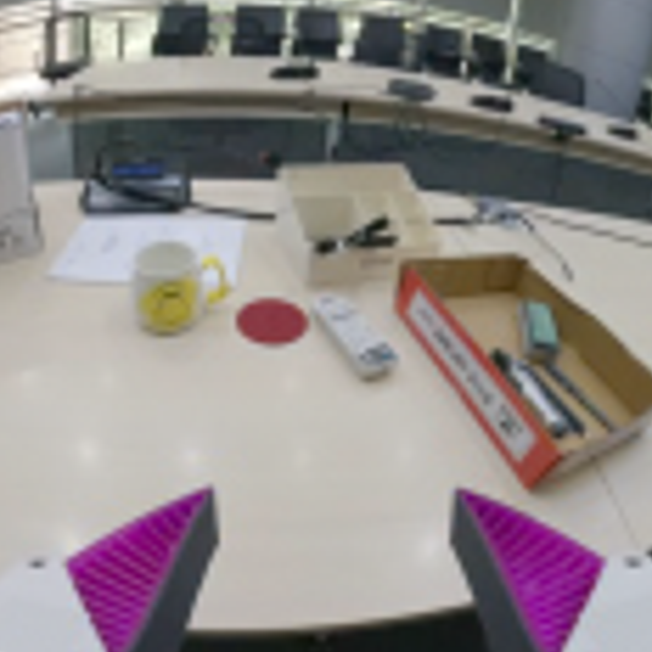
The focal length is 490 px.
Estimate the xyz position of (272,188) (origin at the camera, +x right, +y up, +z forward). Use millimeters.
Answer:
(-109, 276, 959)

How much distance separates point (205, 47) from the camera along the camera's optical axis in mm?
3838

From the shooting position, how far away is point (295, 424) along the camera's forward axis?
1.654 feet

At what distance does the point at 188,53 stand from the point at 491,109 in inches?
122.79

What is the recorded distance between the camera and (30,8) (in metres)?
3.505

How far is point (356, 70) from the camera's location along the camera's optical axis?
239.2cm

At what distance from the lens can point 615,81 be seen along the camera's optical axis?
344.6 centimetres

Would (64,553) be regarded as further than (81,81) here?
No

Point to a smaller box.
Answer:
(345, 227)

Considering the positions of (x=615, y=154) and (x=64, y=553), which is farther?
(x=615, y=154)

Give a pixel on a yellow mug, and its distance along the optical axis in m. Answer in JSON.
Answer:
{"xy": [182, 278], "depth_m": 0.542}

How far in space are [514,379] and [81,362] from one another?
52.4cm

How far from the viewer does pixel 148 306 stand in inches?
21.82

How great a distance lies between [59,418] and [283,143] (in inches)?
73.74

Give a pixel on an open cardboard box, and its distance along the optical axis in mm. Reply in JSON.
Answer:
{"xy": [531, 356], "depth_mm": 610}

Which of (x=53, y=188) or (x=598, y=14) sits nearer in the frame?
(x=53, y=188)

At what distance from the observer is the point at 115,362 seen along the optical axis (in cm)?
53.8

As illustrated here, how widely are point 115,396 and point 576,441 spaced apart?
526 mm

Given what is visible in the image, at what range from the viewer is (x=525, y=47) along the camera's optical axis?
508.6 centimetres

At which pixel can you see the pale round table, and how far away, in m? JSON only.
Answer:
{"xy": [328, 446], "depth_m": 0.485}

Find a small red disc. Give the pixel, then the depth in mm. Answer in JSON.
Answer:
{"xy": [272, 328], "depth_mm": 617}

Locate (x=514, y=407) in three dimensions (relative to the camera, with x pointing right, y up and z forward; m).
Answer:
(0.194, -0.085, 0.479)
